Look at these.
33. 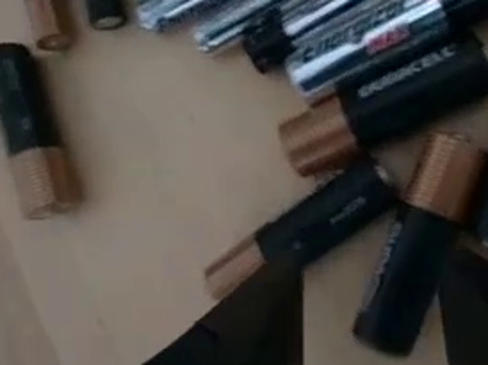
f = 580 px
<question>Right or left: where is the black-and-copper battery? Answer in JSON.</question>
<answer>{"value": "left"}</answer>
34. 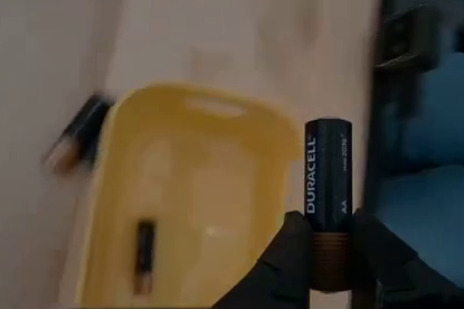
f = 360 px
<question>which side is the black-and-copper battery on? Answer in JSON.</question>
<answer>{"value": "right"}</answer>
